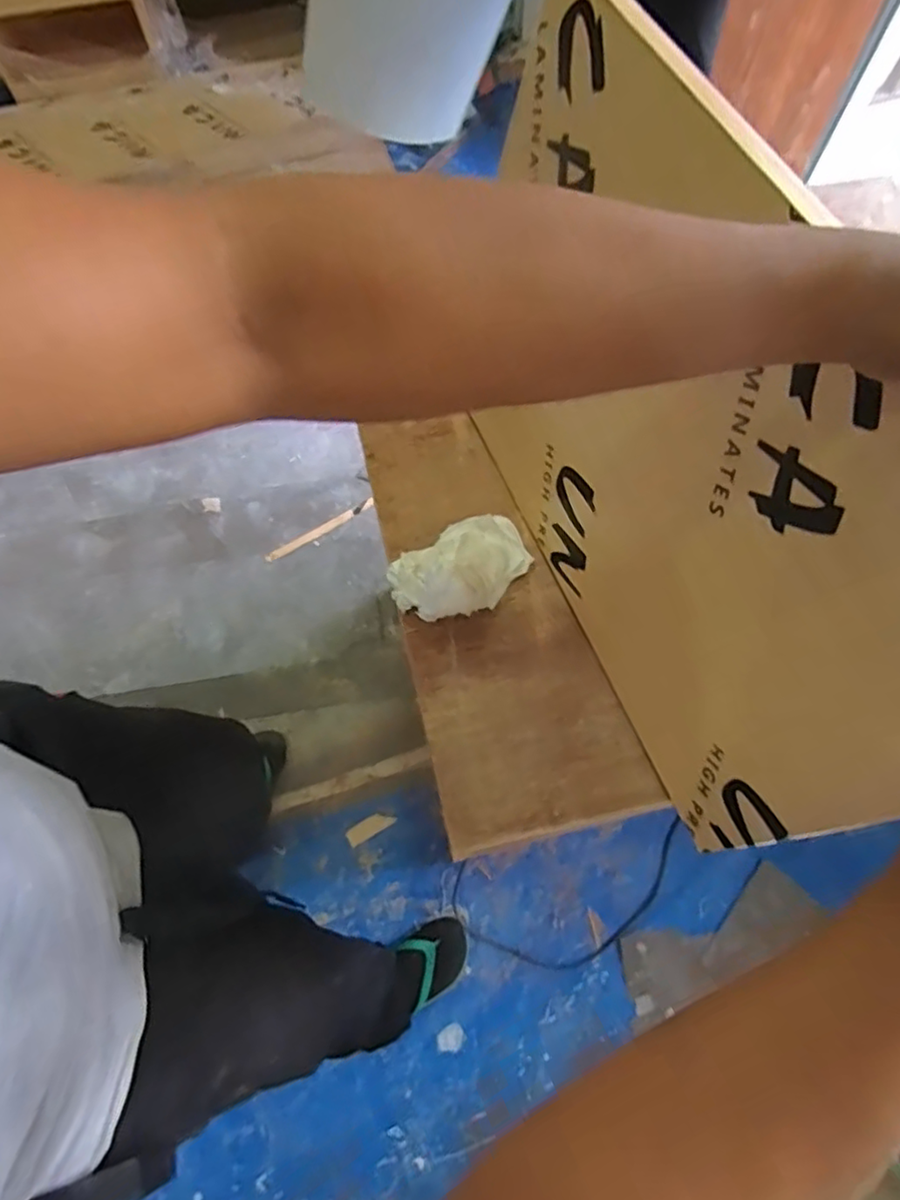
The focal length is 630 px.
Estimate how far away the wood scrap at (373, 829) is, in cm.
127.2
